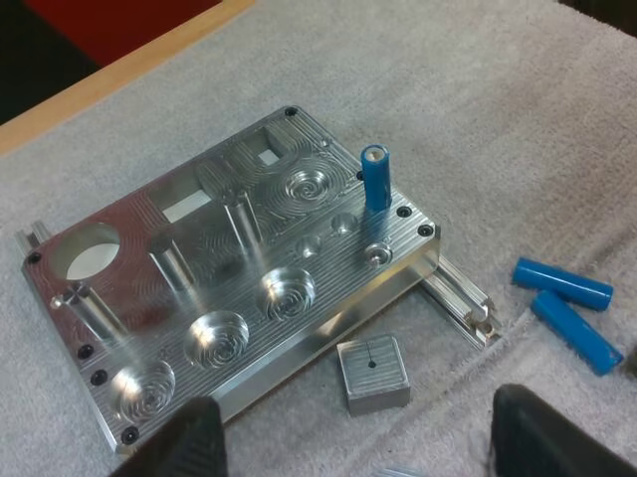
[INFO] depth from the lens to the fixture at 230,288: 398 mm
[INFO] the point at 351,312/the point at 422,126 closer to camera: the point at 351,312
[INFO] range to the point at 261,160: 465 mm
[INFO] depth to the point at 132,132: 588 mm
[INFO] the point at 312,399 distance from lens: 408 mm
